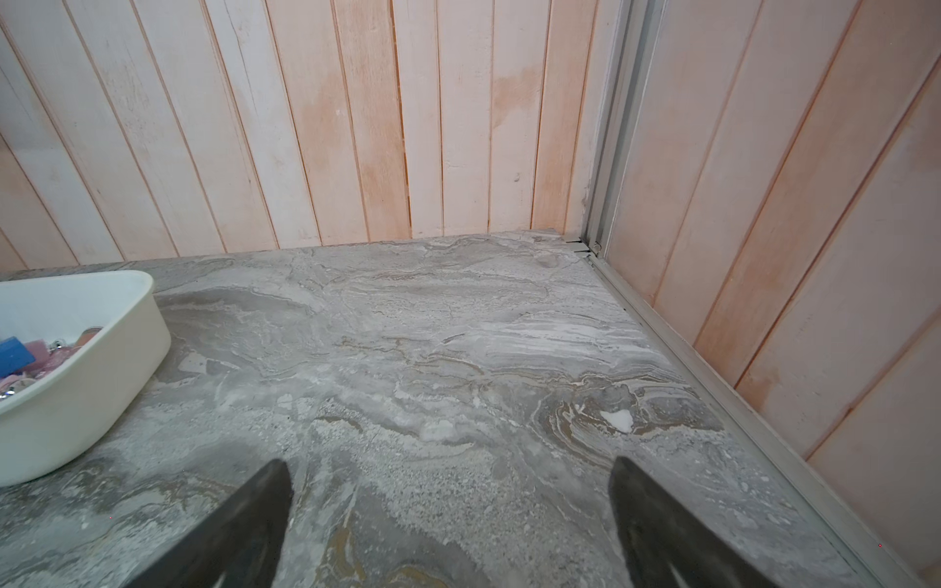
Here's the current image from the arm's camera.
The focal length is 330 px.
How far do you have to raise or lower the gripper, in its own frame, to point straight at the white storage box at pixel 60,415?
down 7.3 cm
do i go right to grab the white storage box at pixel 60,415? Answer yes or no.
no
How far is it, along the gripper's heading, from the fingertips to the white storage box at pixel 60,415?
9.0 cm
